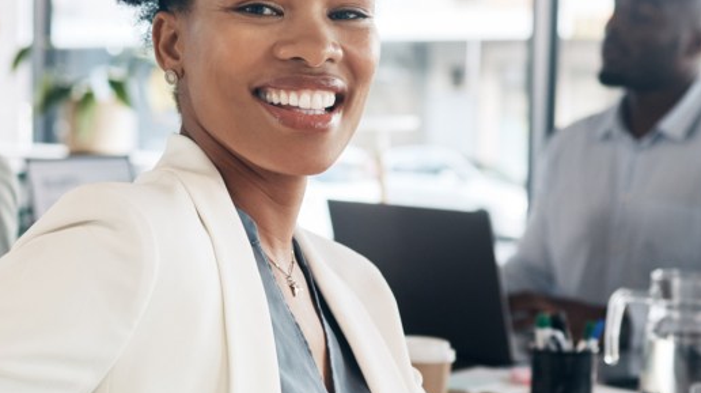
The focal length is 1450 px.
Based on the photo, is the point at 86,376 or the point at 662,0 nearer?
the point at 86,376

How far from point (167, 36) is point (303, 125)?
0.16 metres

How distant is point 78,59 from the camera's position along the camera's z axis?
672cm

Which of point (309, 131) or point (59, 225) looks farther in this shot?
point (309, 131)

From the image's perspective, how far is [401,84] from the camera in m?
5.57

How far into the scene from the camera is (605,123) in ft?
11.2

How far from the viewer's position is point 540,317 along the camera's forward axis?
1.95 metres

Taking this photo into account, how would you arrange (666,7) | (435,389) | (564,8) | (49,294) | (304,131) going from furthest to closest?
(564,8)
(666,7)
(435,389)
(304,131)
(49,294)

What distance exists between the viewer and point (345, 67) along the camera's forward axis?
1235 millimetres

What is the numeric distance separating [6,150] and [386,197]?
2148 millimetres

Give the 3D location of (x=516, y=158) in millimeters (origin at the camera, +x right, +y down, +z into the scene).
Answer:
(588, -135, 5202)

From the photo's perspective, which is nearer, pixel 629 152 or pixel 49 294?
pixel 49 294

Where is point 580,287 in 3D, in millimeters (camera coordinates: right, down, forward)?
(514, 204, 3298)

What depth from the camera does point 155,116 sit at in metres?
6.41

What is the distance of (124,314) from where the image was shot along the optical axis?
0.99m

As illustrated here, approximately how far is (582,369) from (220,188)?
88 cm

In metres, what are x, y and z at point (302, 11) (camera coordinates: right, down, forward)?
(-0.04, -0.15, 1.20)

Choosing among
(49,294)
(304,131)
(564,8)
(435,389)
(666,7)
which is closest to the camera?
(49,294)

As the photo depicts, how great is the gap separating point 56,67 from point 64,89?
1186 millimetres

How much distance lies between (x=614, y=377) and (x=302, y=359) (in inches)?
49.1

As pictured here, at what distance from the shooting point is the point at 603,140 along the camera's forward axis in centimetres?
340

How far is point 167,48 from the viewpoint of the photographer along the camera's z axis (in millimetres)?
1265

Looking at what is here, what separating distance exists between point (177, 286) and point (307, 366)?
194 millimetres
